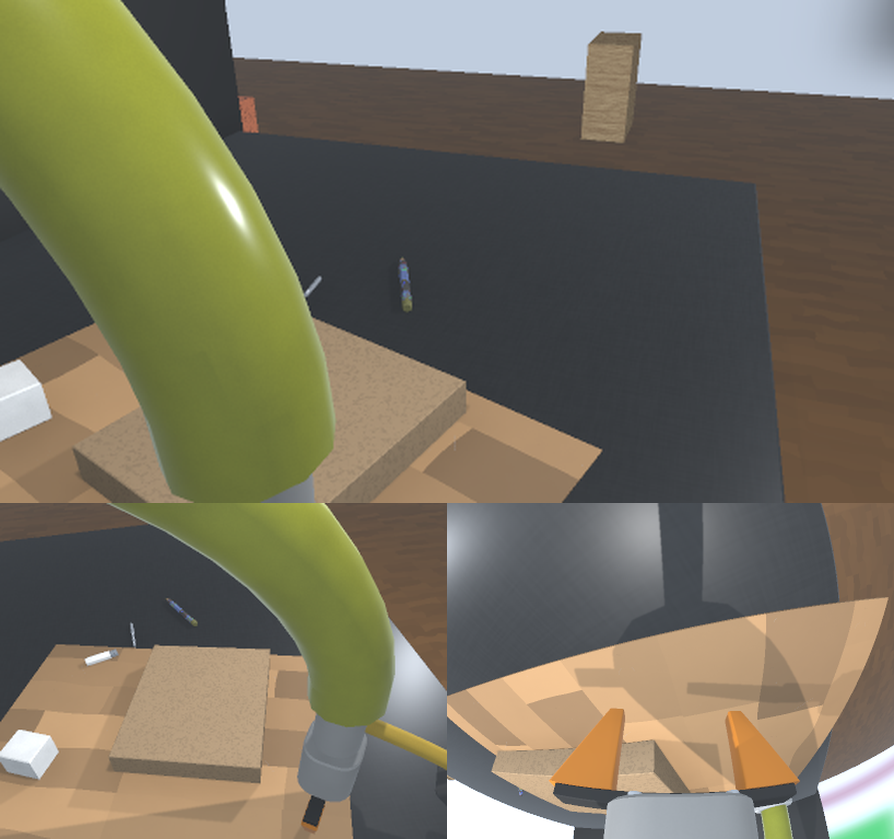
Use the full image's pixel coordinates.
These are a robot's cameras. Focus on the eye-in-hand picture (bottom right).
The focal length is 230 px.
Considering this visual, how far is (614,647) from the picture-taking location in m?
0.116

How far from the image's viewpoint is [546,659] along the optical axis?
120mm

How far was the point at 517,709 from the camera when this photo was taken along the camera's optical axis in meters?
0.153

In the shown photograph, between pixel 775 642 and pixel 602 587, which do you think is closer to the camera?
pixel 602 587

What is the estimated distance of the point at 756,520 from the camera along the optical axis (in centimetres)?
7.4

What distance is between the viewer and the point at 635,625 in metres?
0.108

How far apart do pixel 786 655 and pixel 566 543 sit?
0.129m

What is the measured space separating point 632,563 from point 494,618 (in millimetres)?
84

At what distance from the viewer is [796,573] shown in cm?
9.0

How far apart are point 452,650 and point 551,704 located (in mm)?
88

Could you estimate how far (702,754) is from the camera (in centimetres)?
20.9

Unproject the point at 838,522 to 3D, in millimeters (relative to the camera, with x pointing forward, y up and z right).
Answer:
(591, 589, 678)

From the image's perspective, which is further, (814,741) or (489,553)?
(814,741)

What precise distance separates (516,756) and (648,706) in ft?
0.599

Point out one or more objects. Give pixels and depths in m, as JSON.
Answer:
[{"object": "box", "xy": [634, 771], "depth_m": 0.167}]

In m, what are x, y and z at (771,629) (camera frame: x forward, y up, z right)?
(0.111, 0.022, 0.054)

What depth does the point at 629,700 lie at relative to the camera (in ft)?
0.483
